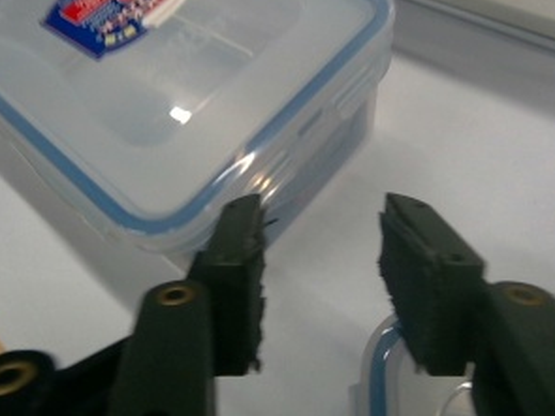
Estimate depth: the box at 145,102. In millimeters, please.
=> 138mm.
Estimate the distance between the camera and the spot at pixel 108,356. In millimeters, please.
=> 67mm.
